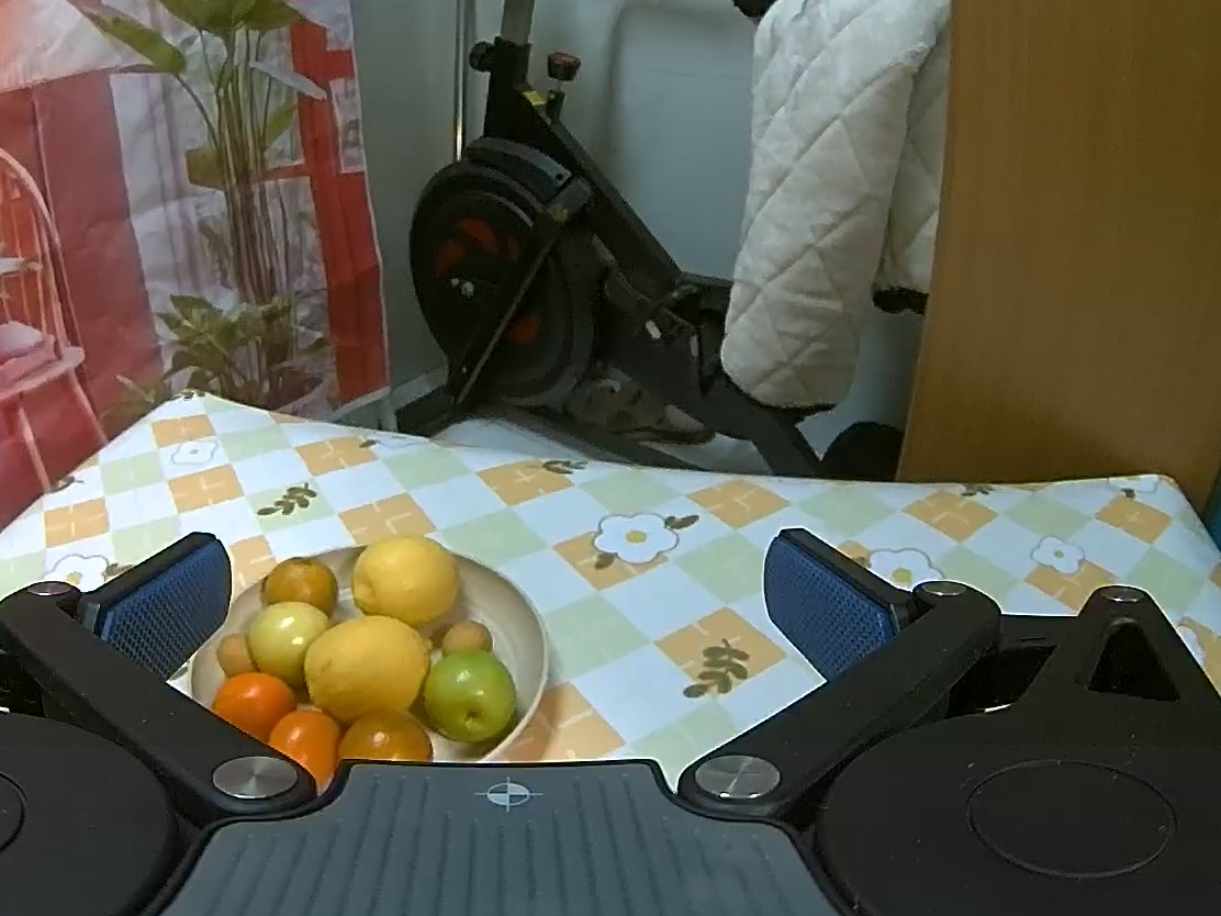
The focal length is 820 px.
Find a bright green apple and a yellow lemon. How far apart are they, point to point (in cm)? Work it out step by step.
Bright green apple: at (471, 700), depth: about 36.6 cm
Yellow lemon: at (404, 581), depth: about 43.5 cm
Offset in the image plane: about 5.6 cm
Depth offset = 43.5 - 36.6 = 6.9 cm
Total distance = sqrt(offset in the image plane^2 + depth offset^2) = sqrt(5.6^2 + 6.9^2) = 8.9 cm
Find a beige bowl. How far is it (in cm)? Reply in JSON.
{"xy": [490, 595], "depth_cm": 46.7}
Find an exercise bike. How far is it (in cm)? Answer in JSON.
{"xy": [545, 278], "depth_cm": 139.6}
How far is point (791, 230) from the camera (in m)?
0.83
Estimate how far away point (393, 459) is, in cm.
64.5
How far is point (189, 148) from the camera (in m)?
1.04
